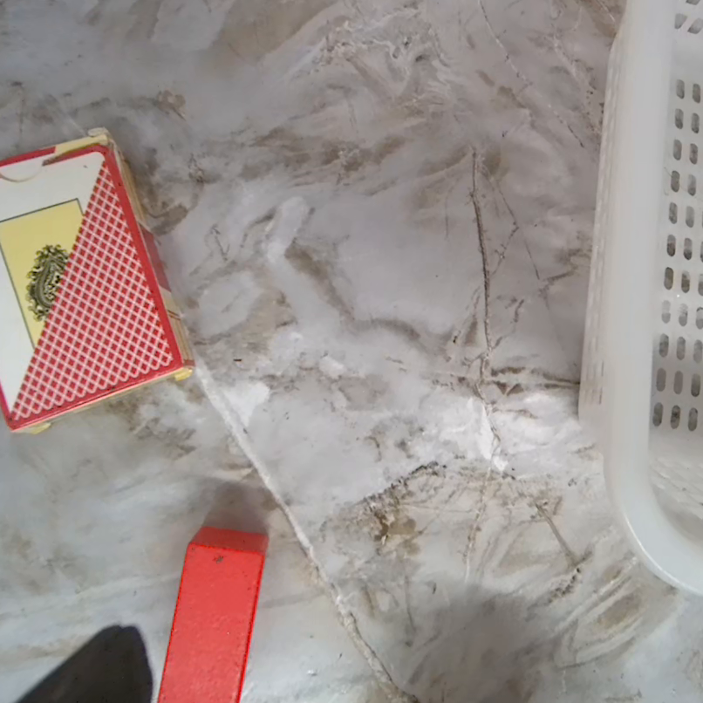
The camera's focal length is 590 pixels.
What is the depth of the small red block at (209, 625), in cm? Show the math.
Real span ≈ 2.8 cm
Edges: (173, 619), (252, 633)
Span in the image = √((252 − 173)² + (633 − 619)²) = 80 px
Depth = focal length × real span / span in the image = 590 × 2.8 / 80 = 20.6 cm
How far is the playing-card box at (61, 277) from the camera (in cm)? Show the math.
Real span ≈ 9.2 cm
Edges: (21, 155), (102, 398)
Span in the image = √((102 − 21)² + (398 − 155)²) = 256 px
Depth = focal length × real span / span in the image = 590 × 9.2 / 256 = 21.2 cm
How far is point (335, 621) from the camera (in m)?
0.247
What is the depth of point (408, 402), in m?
0.262
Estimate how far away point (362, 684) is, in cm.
24.6
